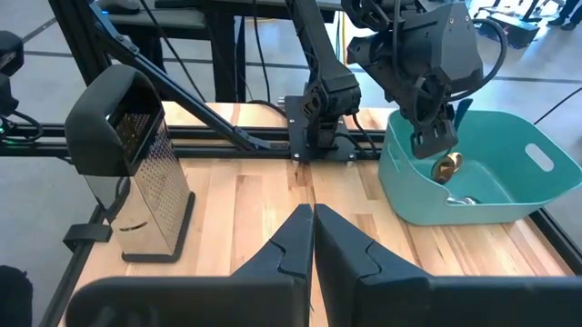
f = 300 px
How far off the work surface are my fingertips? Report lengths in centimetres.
Approximately 31.5 centimetres.
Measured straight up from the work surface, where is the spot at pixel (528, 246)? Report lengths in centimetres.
Approximately 0.0 centimetres.
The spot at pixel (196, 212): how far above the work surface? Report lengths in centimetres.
Approximately 0.0 centimetres.
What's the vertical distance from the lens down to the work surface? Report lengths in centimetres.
Approximately 40.5 centimetres.
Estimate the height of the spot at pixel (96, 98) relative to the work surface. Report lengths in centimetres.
Approximately 24.1 centimetres.
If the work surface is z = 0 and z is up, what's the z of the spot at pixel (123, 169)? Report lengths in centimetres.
Approximately 18.2 centimetres.
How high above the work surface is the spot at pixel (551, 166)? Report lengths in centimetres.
Approximately 9.3 centimetres.
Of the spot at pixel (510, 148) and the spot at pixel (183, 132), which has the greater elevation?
The spot at pixel (510, 148).
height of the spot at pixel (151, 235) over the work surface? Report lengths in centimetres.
Approximately 6.0 centimetres.
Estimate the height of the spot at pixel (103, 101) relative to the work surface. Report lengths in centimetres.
Approximately 23.9 centimetres.
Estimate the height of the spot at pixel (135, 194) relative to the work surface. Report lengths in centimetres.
Approximately 14.2 centimetres.
